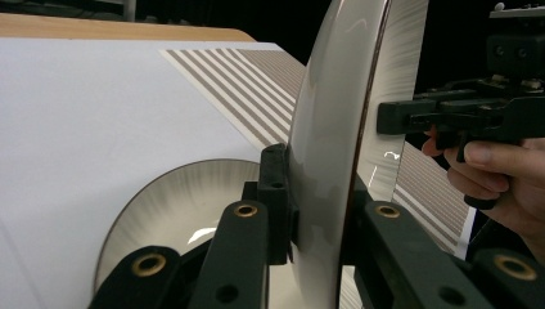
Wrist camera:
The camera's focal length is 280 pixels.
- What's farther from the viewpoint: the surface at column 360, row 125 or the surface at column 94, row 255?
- Of the two, the surface at column 360, row 125 and the surface at column 94, row 255, the farther is the surface at column 94, row 255.
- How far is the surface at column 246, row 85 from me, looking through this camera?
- From the lens, the surface at column 246, row 85 is about 0.419 m away.
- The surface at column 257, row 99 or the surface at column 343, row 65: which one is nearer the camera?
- Between the surface at column 257, row 99 and the surface at column 343, row 65, the lens is nearest to the surface at column 343, row 65.
